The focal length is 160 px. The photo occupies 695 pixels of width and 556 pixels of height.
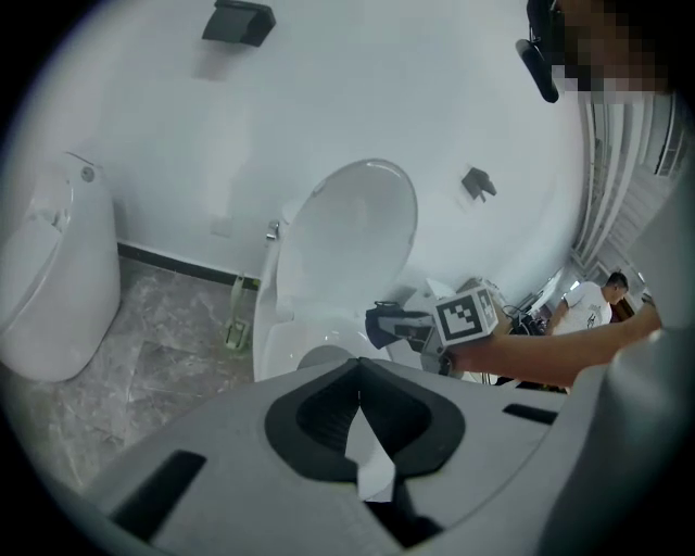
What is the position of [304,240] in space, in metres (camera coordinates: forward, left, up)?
(0.350, 0.106, 0.084)

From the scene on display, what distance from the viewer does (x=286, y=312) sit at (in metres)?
0.385

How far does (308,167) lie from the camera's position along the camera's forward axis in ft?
1.670

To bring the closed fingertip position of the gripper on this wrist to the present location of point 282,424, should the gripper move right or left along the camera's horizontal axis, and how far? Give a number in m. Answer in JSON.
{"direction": "left", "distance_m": 0.033}

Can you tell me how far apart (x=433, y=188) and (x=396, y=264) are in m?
0.481

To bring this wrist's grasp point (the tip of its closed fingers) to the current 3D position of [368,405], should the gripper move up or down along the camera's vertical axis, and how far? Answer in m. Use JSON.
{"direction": "down", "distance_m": 0.028}

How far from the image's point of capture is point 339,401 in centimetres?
8.0

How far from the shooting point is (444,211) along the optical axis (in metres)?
0.758

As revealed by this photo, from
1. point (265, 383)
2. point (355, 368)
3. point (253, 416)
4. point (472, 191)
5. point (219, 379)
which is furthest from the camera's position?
point (472, 191)

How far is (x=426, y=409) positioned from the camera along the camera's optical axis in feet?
0.175

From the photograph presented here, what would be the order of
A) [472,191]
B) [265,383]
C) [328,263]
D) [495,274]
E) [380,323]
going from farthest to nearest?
[495,274] > [472,191] > [328,263] > [380,323] > [265,383]

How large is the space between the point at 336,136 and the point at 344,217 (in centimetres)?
36.2

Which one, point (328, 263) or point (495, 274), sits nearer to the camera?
point (328, 263)

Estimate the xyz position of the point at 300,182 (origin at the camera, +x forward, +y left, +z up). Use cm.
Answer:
(53.9, 19.3, 35.2)

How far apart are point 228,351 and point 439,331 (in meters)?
0.769

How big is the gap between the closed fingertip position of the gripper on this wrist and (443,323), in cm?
15.3

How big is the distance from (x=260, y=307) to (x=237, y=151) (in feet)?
1.723

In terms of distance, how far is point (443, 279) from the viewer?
3.915 feet

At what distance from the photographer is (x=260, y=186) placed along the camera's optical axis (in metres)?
0.507

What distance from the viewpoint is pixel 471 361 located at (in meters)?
0.198

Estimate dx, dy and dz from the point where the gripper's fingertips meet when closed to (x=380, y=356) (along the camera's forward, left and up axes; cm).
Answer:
(35.6, -7.6, -18.4)

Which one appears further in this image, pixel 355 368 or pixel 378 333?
pixel 378 333

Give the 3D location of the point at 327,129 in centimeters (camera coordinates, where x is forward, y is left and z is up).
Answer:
(43.3, 8.5, 49.6)

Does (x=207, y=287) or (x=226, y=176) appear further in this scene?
(x=207, y=287)

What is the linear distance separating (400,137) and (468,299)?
2.065ft

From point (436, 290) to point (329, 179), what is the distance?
0.837 m

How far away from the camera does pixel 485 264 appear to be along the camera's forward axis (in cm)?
120.0
